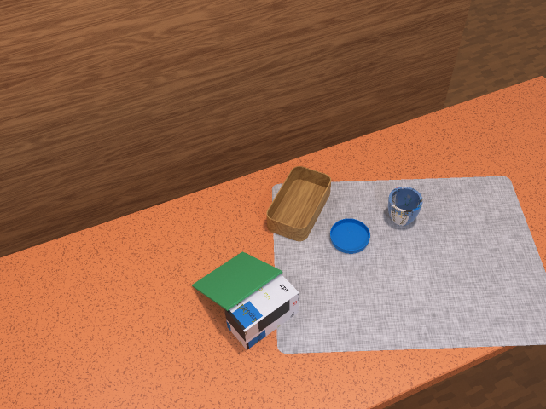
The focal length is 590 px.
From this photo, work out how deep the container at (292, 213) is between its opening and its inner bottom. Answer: 35 mm
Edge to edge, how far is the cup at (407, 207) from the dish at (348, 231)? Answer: 47 mm
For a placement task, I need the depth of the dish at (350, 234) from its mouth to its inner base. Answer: 10 mm
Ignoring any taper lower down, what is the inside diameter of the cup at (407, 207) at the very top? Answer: 50 mm
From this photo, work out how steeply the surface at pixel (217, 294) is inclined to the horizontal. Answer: 32°
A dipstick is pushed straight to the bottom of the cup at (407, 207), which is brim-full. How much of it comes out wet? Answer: 50 mm
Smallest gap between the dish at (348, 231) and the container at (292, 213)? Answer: 34 mm
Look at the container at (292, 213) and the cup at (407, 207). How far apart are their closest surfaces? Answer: 110 mm
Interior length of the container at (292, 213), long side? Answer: 135 mm
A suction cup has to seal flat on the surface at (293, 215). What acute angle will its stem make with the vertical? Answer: 0°
